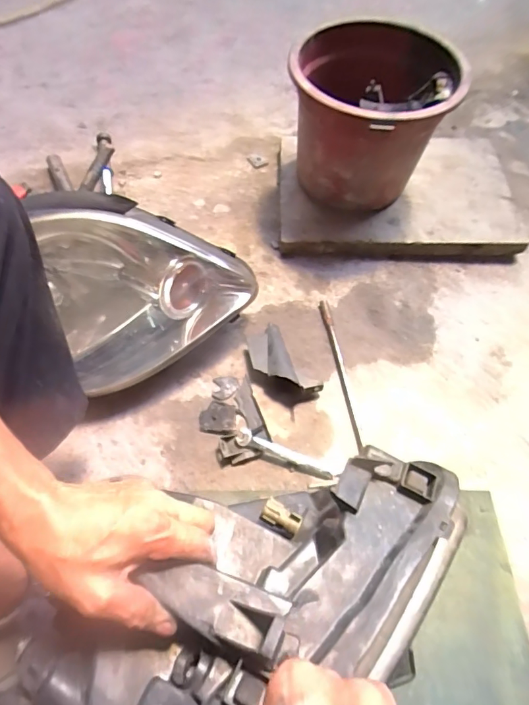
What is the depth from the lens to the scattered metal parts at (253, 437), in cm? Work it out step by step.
Opposite edges: (219, 377), (323, 480)
Real size across the line of sight ~ 20.4 cm
Size in pixels = sqrt((323 - 219)**2 + (480 - 377)**2) = 146 px
Focal length ~ 450 px
Distance = focal length * real size / size in pixels = 450 * 20.4 / 146 = 62.9 cm
